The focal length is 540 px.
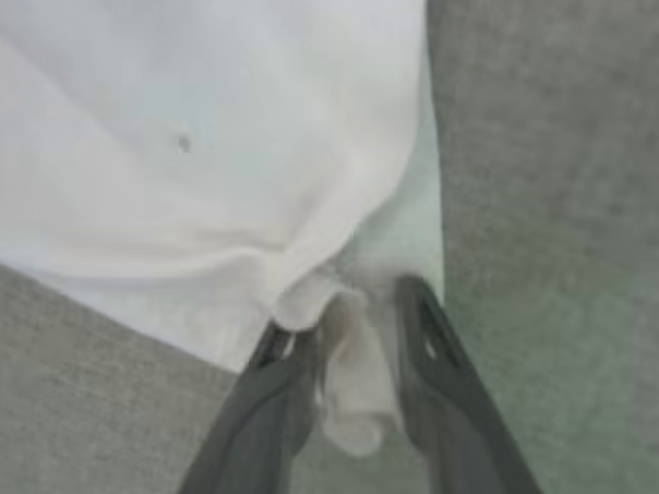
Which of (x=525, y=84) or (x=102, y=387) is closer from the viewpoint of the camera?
(x=525, y=84)

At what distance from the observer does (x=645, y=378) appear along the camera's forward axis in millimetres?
110

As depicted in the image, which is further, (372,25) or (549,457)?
(549,457)

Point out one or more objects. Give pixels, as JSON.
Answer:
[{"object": "white sleeve", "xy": [112, 91]}]

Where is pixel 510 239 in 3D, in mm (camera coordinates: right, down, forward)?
(37, -2, 108)

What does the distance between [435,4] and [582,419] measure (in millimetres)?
92

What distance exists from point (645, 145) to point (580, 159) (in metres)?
0.012

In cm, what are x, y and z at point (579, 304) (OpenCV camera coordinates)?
(5.2, 1.2, 10.8)

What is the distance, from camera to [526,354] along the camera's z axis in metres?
0.113

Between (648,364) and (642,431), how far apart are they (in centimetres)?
1.6

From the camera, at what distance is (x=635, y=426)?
0.112 meters

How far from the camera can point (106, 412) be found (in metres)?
0.126

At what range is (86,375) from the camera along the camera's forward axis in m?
0.124

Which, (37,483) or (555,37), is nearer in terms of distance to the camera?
(555,37)

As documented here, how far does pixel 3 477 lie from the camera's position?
0.429 feet

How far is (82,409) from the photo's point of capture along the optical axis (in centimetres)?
12.7

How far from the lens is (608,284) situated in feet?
0.350

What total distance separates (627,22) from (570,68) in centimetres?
1.3
